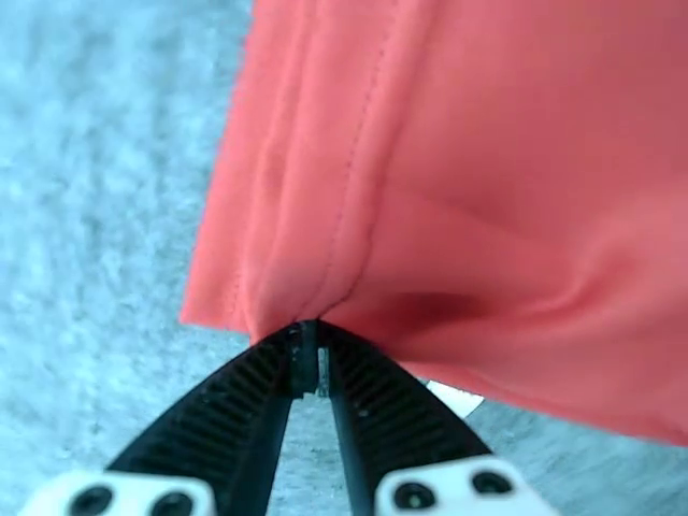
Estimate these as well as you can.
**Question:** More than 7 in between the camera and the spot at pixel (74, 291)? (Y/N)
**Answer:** N.

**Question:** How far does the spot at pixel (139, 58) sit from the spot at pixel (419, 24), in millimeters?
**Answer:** approx 45 mm

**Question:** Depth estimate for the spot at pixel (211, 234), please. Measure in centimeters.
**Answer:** About 9.9 cm.

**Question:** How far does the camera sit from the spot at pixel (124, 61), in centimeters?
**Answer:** Around 7.9 cm.

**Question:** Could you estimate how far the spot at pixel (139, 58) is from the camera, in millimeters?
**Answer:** Roughly 79 mm from the viewpoint.

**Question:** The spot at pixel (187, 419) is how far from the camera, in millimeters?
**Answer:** Estimated at 92 mm.

